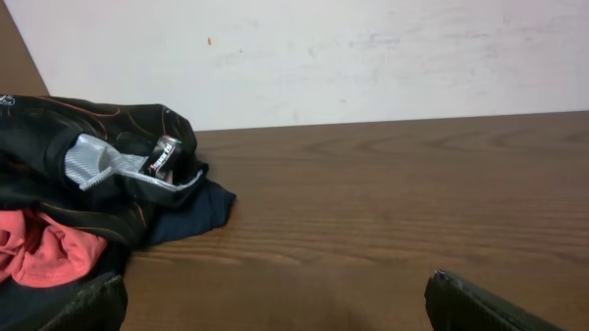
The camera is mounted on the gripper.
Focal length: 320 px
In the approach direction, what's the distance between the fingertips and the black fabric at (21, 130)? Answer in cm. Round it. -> 21
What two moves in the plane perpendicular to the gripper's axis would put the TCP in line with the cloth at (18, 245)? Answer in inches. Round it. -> left 9, then down 4
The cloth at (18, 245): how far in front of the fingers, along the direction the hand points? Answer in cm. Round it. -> 15
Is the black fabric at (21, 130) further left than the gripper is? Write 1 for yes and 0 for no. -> 1
